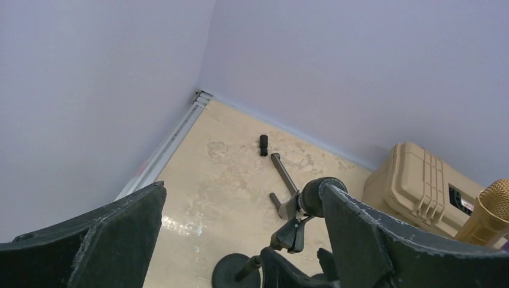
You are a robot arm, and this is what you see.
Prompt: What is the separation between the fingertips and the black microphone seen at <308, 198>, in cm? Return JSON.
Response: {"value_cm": 18.4}

